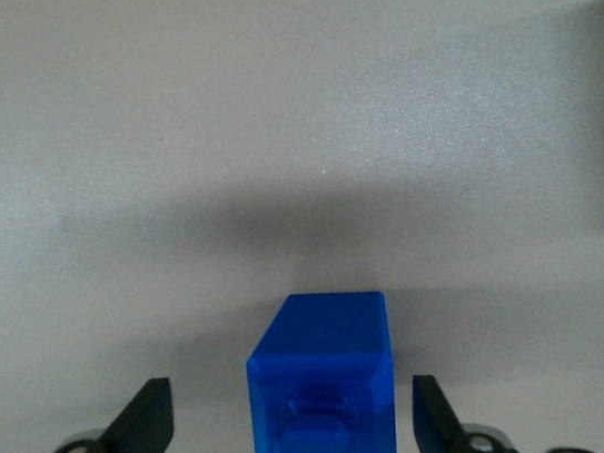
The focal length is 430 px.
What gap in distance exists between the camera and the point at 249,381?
142 millimetres

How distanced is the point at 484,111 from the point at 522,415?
14.0cm

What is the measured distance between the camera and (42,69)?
0.206 m

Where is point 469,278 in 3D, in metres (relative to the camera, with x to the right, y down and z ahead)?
(0.076, 0.024, 0.189)

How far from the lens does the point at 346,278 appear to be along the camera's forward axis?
19.7 cm

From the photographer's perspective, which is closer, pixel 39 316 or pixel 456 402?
pixel 456 402

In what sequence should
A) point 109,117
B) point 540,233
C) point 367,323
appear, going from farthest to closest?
point 109,117 > point 540,233 > point 367,323

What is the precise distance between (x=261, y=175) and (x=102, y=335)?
0.115m

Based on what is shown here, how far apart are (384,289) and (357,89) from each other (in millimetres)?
91

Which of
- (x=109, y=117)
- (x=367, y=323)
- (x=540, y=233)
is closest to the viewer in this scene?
(x=367, y=323)

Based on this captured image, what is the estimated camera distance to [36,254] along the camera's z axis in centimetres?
21.8

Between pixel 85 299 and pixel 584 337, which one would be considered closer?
pixel 584 337

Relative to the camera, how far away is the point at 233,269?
205 mm

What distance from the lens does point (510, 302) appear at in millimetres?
188

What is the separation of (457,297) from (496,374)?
41 mm

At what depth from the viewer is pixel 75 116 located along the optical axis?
206 mm

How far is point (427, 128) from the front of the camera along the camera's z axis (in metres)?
0.184

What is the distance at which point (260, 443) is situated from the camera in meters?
0.140

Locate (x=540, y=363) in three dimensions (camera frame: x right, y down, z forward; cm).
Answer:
(10.9, 6.3, 18.9)

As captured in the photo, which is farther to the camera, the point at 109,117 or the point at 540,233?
the point at 109,117

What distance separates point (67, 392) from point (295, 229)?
5.80 inches

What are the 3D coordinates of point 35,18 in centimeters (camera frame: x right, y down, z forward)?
(-12.3, -9.6, 20.3)

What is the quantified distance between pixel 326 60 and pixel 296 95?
0.065 feet
